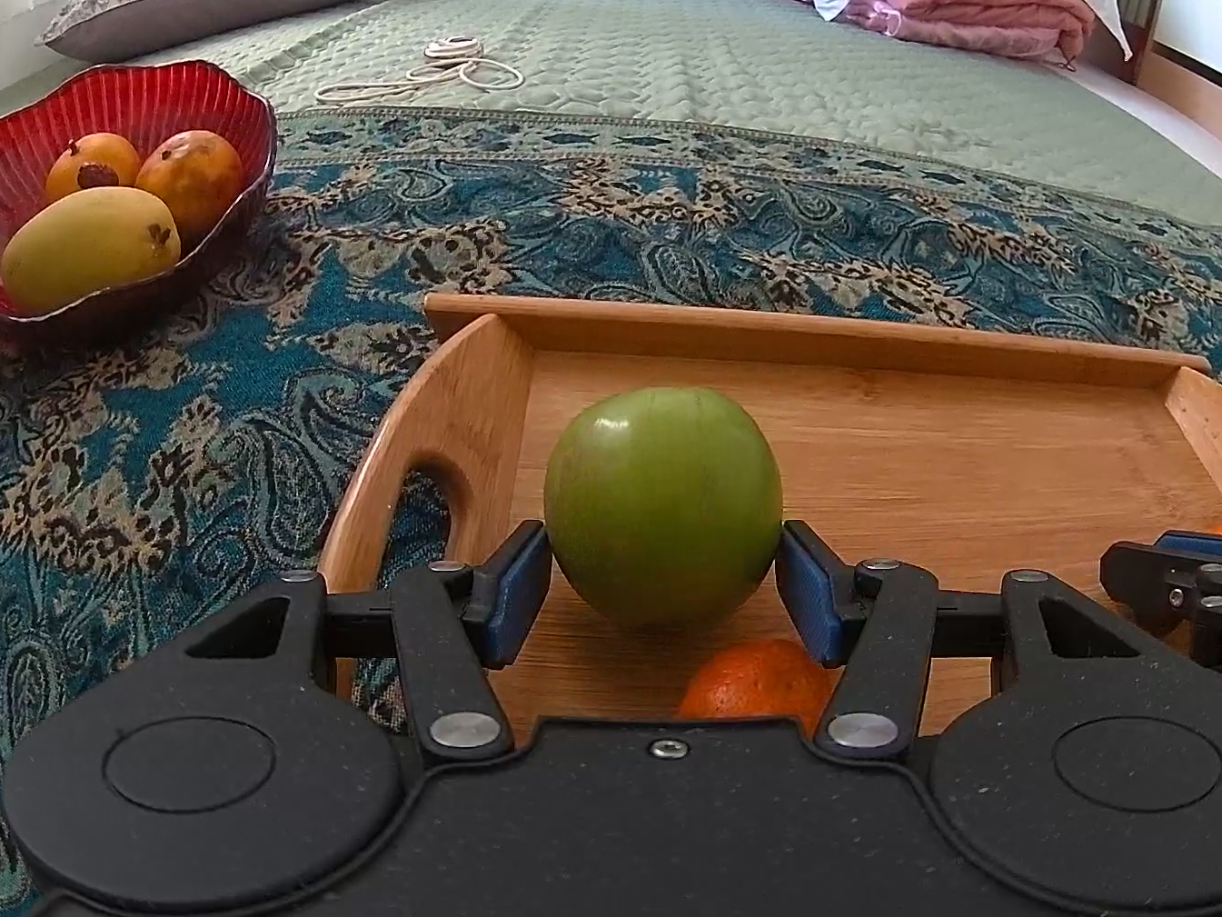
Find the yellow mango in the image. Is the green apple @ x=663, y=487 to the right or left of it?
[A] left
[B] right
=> [B]
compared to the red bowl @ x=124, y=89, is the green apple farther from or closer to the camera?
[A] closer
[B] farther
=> [A]
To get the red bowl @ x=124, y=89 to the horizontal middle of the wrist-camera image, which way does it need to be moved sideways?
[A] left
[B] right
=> [B]
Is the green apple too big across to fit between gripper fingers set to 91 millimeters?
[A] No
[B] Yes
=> [A]
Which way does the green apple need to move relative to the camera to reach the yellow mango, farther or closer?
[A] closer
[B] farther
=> [B]
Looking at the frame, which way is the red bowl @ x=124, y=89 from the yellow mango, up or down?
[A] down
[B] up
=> [B]
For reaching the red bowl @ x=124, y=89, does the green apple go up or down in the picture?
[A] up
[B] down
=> [A]
